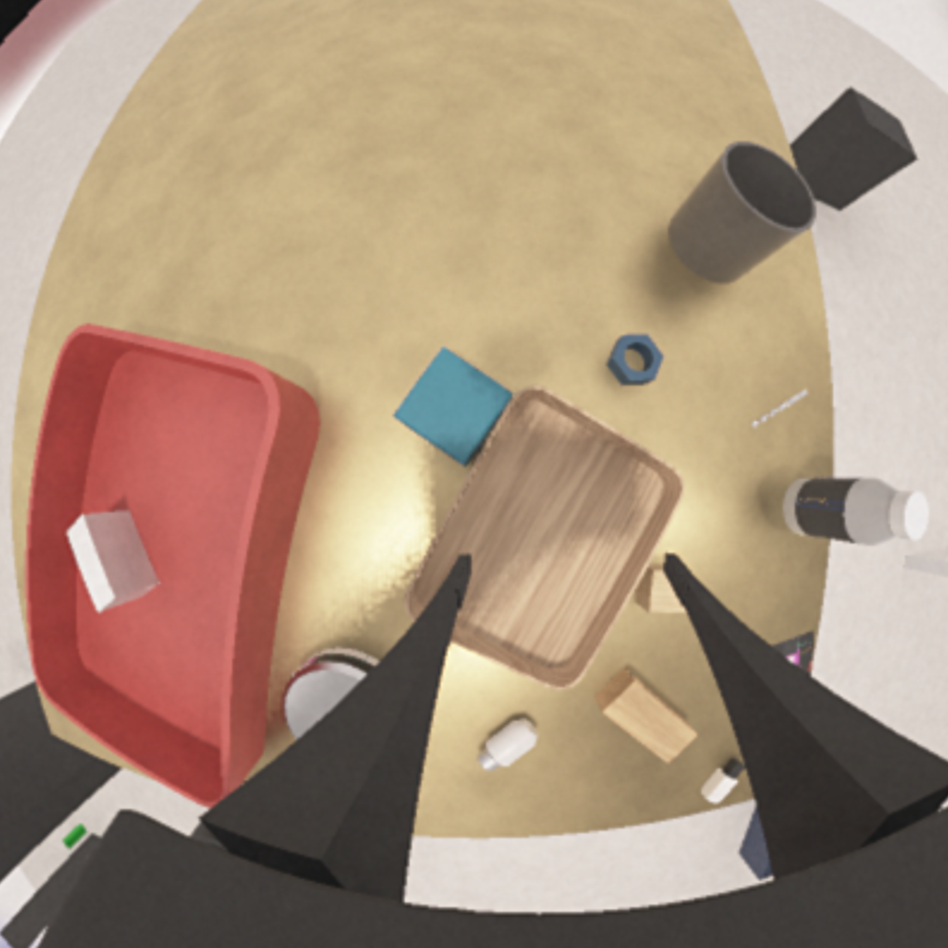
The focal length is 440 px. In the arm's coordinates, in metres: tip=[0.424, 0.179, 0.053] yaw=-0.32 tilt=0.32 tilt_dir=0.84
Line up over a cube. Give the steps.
Cube: at (657, 592)
Going straight down, the gripper lands at: (525, 524)
Offset right in the picture ≈ 0.082 m
Offset up in the picture ≈ -0.043 m
Picture right, in the arm's axes = (cos(yaw), sin(yaw)) = (cos(-0.32), sin(-0.32)) = (0.949, -0.315)
Picture up, in the arm's axes = (-sin(yaw), cos(yaw)) = (0.315, 0.949)
Move = offset right * picture right + offset up * picture up = 0.082 * (0.949, -0.315) + (-0.043) * (0.315, 0.949) = (0.064, -0.067) m
New position = tip + move = (0.424, 0.179) + (0.064, -0.067) = (0.488, 0.112) m
Length of the move = sqrt(0.064^2 + (-0.067)^2) = 0.093 m
Lined up before moving (within 0.02 m)? 0.093 >= 0.02, so no
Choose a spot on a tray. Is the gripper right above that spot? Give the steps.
Tray: at (549, 537)
Going straight down, the gripper lands at: (525, 524)
Offset right in the picture ≈ 0.015 m
Offset up in the picture ≈ -0.009 m
Picture right, in the arm's axes = (cos(yaw), sin(yaw)) = (cos(-0.32), sin(-0.32)) = (0.949, -0.315)
Picture up, in the arm's axes = (-sin(yaw), cos(yaw)) = (0.315, 0.949)
Move = offset right * picture right + offset up * picture up = 0.015 * (0.949, -0.315) + (-0.009) * (0.315, 0.949) = (0.011, -0.013) m
New position = tip + move = (0.424, 0.179) + (0.011, -0.013) = (0.435, 0.166) m
Length of the move = sqrt(0.011^2 + (-0.013)^2) = 0.017 m
Lined up (within 0.02 m)? 0.017 < 0.02, so yes
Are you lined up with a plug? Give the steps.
Plug: at (508, 745)
Going straight down, the gripper lands at: (525, 524)
Offset right in the picture ≈ -0.014 m
Offset up in the picture ≈ -0.151 m
Picture right, in the arm's axes = (cos(yaw), sin(yaw)) = (cos(-0.32), sin(-0.32)) = (0.949, -0.315)
Picture up, in the arm's axes = (-sin(yaw), cos(yaw)) = (0.315, 0.949)
Move = offset right * picture right + offset up * picture up = -0.014 * (0.949, -0.315) + (-0.151) * (0.315, 0.949) = (-0.061, -0.139) m
New position = tip + move = (0.424, 0.179) + (-0.061, -0.139) = (0.363, 0.040) m
Length of the move = sqrt((-0.061)^2 + (-0.139)^2) = 0.152 m
Lined up (within 0.02 m)? 0.152 >= 0.02, so no
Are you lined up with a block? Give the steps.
Block: at (453, 405)
Going straight down, the gripper lands at: (525, 524)
Offset right in the picture ≈ -0.044 m
Offset up in the picture ≈ 0.069 m
Picture right, in the arm's axes = (cos(yaw), sin(yaw)) = (cos(-0.32), sin(-0.32)) = (0.949, -0.315)
Picture up, in the arm's axes = (-sin(yaw), cos(yaw)) = (0.315, 0.949)
Move = offset right * picture right + offset up * picture up = -0.044 * (0.949, -0.315) + 0.069 * (0.315, 0.949) = (-0.020, 0.079) m
New position = tip + move = (0.424, 0.179) + (-0.020, 0.079) = (0.404, 0.258) m
Length of the move = sqrt((-0.020)^2 + 0.079^2) = 0.081 m
Lined up (within 0.02 m)? 0.081 >= 0.02, so no
